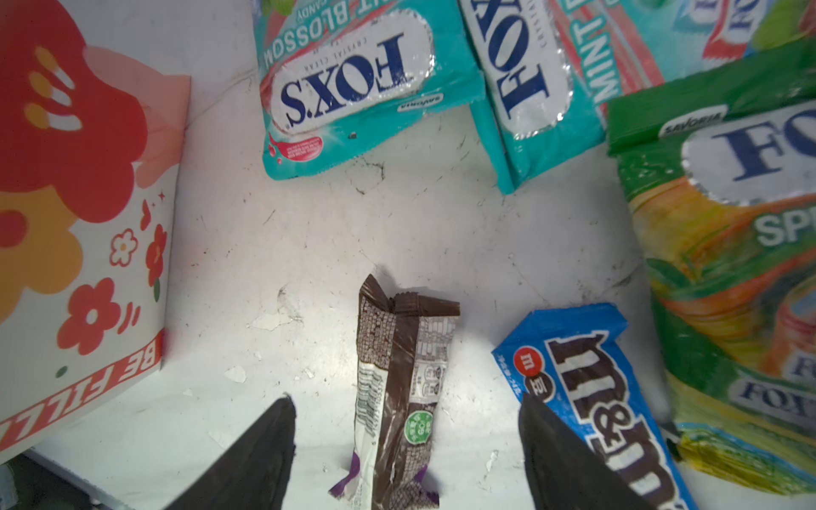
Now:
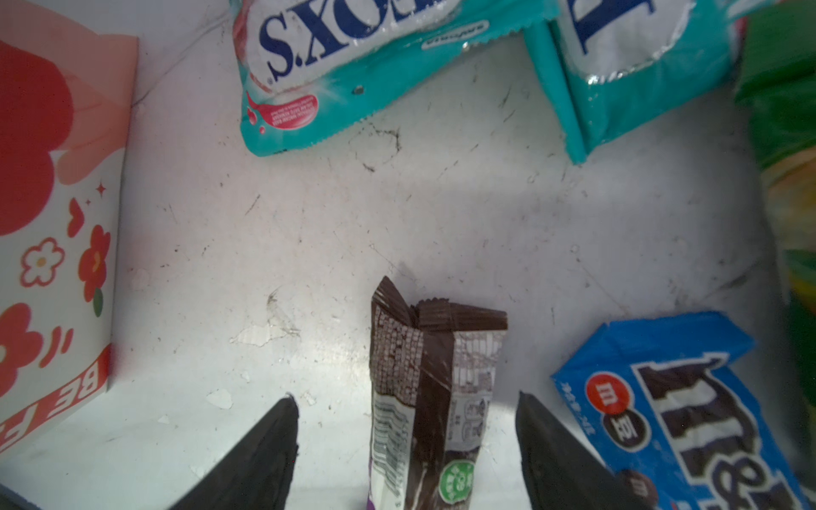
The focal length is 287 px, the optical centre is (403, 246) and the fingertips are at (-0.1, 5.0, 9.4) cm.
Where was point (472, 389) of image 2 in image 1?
[431, 358]
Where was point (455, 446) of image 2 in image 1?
[417, 399]
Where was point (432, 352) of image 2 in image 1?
[402, 330]
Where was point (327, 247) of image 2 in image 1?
[327, 252]
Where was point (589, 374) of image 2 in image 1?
[516, 348]
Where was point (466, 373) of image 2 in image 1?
[427, 346]
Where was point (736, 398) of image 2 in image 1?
[614, 362]
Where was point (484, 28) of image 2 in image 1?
[440, 99]
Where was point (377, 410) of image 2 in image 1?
[361, 375]
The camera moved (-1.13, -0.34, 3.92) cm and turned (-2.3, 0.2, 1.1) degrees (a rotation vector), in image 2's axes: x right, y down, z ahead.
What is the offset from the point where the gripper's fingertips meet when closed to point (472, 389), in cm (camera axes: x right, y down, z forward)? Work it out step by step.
Same point in image 1: (431, 358)
Lens distortion: small
Without the rotation = (431, 358) rotated by (2.3, -0.2, -1.1) degrees = (432, 344)
Shift in y = 344 - 389 = -45 px
Pixels from centre = 344 - 246 = 98 px
Depth = (focal length · move down - pixels from centre · move ahead) / shift = (287 · (-0.34) - 98 · 3.92) / (-45) = (-97.58 - 384.16) / (-45) = -481.74 / (-45) = 10.7 cm
Right of the camera ≈ 2.6 cm
Down from the camera ≈ 5.0 cm
From the fingertips = (right, down, depth) - fingertips = (2.6, 5.0, 10.7) - (-0.1, 5.0, 9.4) = (2.7, 0.0, 1.3) cm
Between the fingers? maybe
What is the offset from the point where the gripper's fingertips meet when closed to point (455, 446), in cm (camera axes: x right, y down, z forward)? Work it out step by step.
Same point in image 1: (417, 399)
Lens distortion: small
Without the rotation = (417, 399) rotated by (2.3, -0.2, -1.1) degrees = (418, 384)
Shift in y = 384 - 446 = -62 px
Pixels from centre = 384 - 246 = 138 px
Depth = (focal length · move down - pixels from centre · move ahead) / shift = (287 · (-0.34) - 138 · 3.92) / (-62) = (-97.58 - 540.96) / (-62) = -638.54 / (-62) = 10.3 cm
Right of the camera ≈ 1.9 cm
Down from the camera ≈ 6.7 cm
From the fingertips = (right, down, depth) - fingertips = (1.9, 6.7, 10.3) - (-0.1, 5.0, 9.4) = (2.0, 1.7, 0.9) cm
Between the fingers? no
